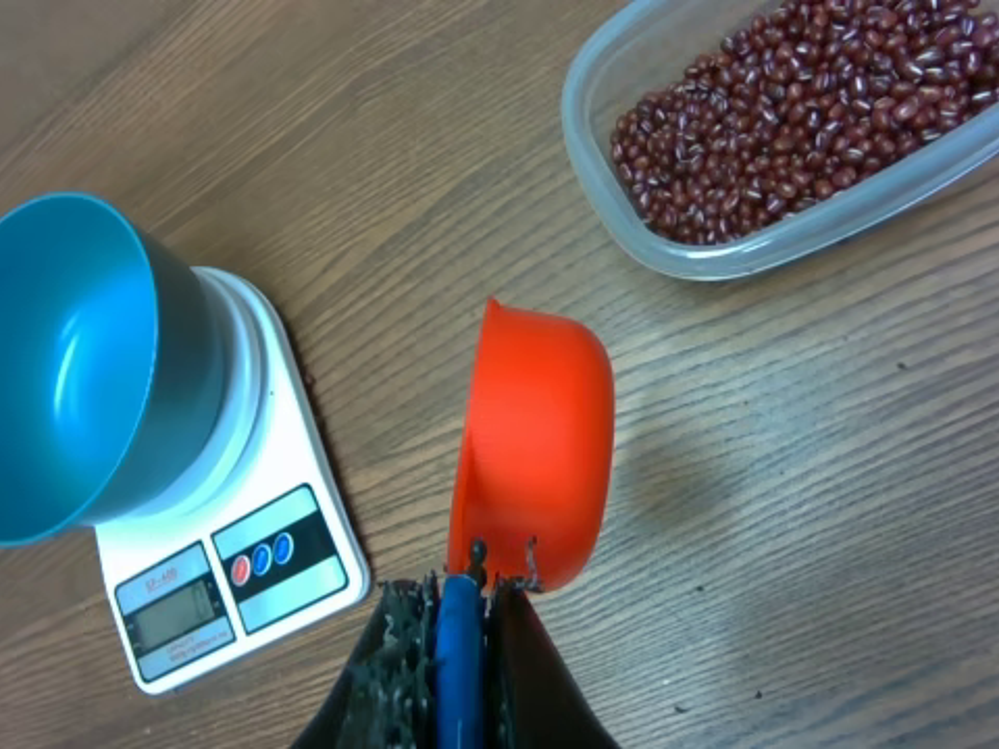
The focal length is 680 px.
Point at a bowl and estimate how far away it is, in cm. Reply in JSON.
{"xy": [69, 383], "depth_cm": 38.7}
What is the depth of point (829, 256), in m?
0.284
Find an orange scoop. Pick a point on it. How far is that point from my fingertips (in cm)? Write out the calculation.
Where the fingertips would meet: at (475, 619), depth ≈ 9.5 cm
Orange scoop: at (535, 450), depth ≈ 12.1 cm
Forward = object depth - fingertip depth = 12.1 - 9.5 = 2.6 cm
Right of the fingertips ≈ 1.1 cm
Down from the fingertips ≈ -2.1 cm
Straight-line distance = √(forward² + right² + down²) = √(2.6² + 1.1² + (-2.1)²) = 3.5 cm
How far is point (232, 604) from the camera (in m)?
0.347
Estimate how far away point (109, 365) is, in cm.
38.2
